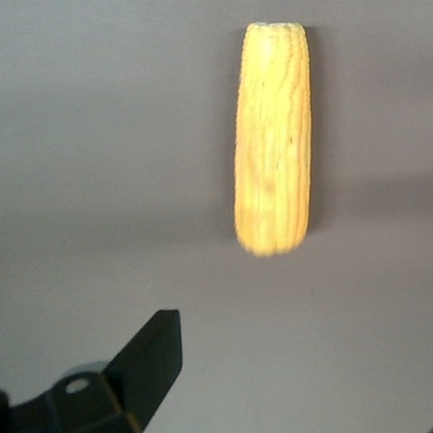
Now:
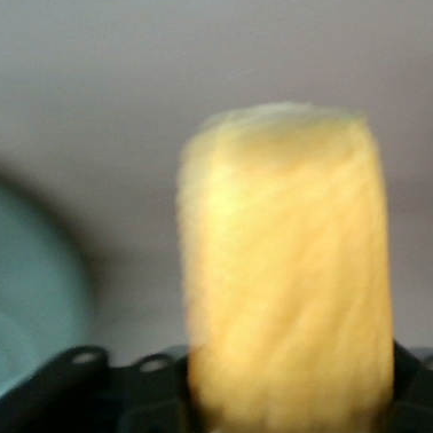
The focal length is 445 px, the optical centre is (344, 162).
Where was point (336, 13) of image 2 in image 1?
[56, 68]
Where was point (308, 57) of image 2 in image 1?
[38, 113]
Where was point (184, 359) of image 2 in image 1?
on the gripper
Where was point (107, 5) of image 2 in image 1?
out of view
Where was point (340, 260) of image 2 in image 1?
moved
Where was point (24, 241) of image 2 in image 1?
out of view
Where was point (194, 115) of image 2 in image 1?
out of view
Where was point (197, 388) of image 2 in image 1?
on the gripper
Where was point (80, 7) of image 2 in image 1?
out of view
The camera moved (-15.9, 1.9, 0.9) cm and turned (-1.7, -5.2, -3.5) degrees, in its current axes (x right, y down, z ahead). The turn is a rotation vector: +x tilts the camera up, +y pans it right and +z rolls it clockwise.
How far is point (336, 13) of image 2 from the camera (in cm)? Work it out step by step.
In image 1: (56, 68)
Lens distortion: small
With the camera's turn undone = (56, 68) rotated by (1.7, 5.2, 3.5) degrees = (115, 44)
Disparity in x = 115 − 336 = -221 px
Pixels from centre = 115 − 344 = -229 px
Depth = (focal length × move right − pixels from centre × move ahead) ÷ disparity = (445 × (-15.9) − (-229) × 0.9) ÷ (-221) = (-7075.5 − (-206.1)) ÷ (-221) = -6869.4 ÷ (-221) = 31.1 cm
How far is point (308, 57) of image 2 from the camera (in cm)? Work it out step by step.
In image 1: (38, 113)
Lens distortion: small
With the camera's turn undone = (38, 113) rotated by (1.7, 5.2, 3.5) degrees = (97, 86)
Disparity in x = 97 − 308 = -211 px
Pixels from centre = 97 − 344 = -247 px
Depth = (focal length × move right − pixels from centre × move ahead) ÷ disparity = (445 × (-15.9) − (-247) × 0.9) ÷ (-211) = (-7075.5 − (-222.3)) ÷ (-211) = -6853.2 ÷ (-211) = 32.5 cm
